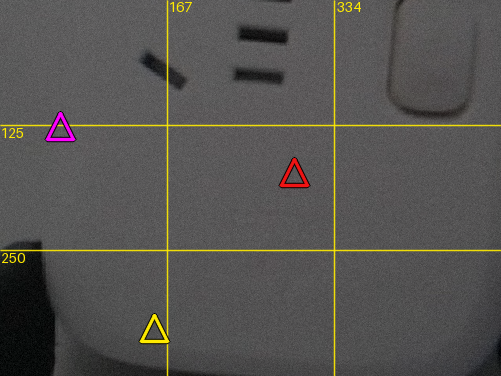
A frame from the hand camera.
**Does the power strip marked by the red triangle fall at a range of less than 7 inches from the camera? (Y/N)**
Y

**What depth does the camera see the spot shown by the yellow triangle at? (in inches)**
4.4 inches

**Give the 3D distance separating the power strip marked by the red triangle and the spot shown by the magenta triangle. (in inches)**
1.4 inches

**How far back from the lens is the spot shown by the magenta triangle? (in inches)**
4.5 inches

